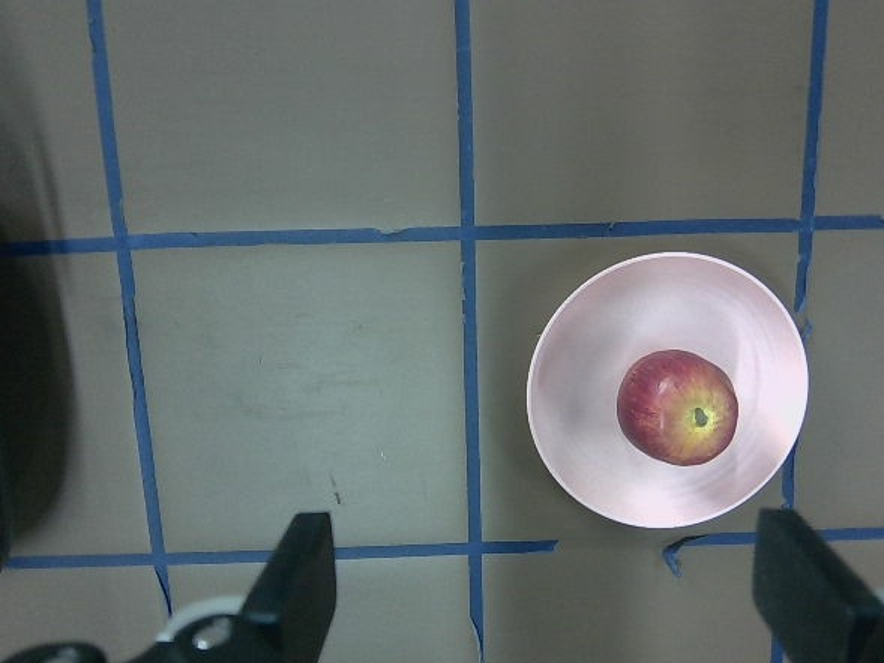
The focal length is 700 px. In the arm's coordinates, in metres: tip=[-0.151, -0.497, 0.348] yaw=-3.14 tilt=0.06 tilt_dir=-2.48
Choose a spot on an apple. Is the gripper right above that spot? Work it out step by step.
Apple: pixel (676, 410)
Going straight down, the gripper lands at: (496, 330)
Error right in the image ≈ 0.110 m
Error up in the image ≈ -0.042 m
Image right, in the arm's axes = (cos(yaw), sin(yaw)) = (cos(-3.14), sin(-3.14)) = (-1.000, -0.002)
Image up, in the arm's axes = (-sin(yaw), cos(yaw)) = (0.002, -1.000)
Move = error right × image right + error up × image up = 0.110 × (-1.000, -0.002) + (-0.042) × (0.002, -1.000) = (-0.110, 0.042) m
Goal = tip + move = (-0.151, -0.497) + (-0.110, 0.042) = (-0.261, -0.455) m
Distance to move = √((-0.110)² + 0.042²) = 0.118 m
Lined up (within 0.02 m)? 0.118 ≥ 0.02, so no
